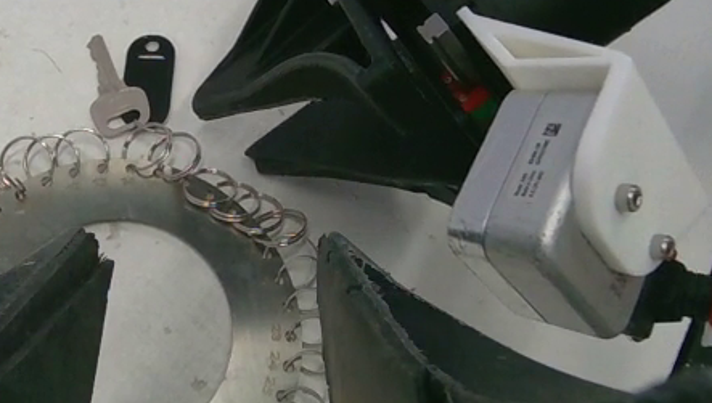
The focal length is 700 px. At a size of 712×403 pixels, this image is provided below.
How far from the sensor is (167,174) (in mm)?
282

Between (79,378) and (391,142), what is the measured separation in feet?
0.50

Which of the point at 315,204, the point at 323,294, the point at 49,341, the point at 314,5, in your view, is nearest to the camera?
the point at 49,341

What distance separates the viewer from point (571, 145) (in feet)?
0.48

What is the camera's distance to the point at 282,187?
0.30m

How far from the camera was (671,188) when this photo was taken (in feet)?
0.52

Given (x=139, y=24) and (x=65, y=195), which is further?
(x=139, y=24)

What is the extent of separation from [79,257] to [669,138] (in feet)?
0.40

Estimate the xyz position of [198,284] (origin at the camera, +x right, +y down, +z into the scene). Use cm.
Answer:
(-6.2, 3.3, 26.9)

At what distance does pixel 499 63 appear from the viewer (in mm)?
166

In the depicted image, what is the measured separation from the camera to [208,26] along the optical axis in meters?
0.32

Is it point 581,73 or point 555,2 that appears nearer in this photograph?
point 581,73

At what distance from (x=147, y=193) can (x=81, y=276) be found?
6.37 inches

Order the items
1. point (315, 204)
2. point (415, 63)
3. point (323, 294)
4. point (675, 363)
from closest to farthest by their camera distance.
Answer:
point (323, 294)
point (415, 63)
point (315, 204)
point (675, 363)

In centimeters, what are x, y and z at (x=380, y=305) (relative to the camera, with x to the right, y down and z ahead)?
(0.3, 1.5, 10.1)

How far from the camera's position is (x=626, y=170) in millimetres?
147

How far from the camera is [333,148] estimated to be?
265mm

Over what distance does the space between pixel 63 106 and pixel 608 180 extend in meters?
0.22

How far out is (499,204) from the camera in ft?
0.49

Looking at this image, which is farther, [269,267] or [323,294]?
[269,267]

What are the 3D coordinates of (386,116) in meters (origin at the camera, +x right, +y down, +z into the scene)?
(0.007, -0.023, 0.187)

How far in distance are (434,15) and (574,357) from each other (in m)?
0.18
